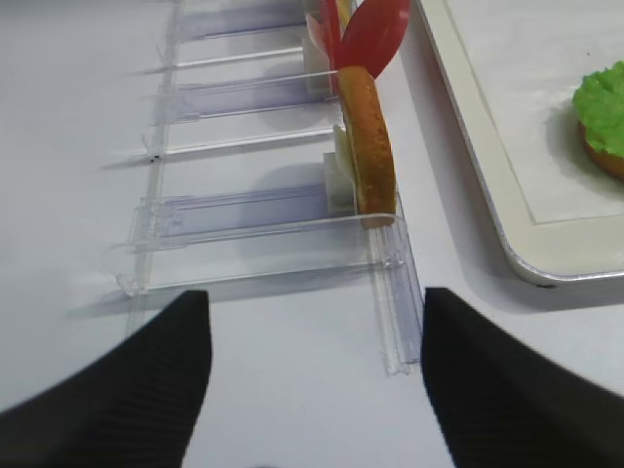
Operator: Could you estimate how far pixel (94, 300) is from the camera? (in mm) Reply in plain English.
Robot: The depth is 315mm.
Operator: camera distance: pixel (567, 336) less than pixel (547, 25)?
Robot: yes
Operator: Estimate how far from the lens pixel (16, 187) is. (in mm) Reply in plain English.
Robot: 377mm from the camera.
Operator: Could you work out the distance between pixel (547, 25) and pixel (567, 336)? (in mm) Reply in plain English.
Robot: About 285mm, straight-line.
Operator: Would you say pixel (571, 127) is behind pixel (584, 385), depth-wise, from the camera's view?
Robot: yes
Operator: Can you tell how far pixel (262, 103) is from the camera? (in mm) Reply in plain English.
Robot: 406mm.
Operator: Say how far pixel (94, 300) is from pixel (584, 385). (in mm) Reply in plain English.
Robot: It comes to 305mm.
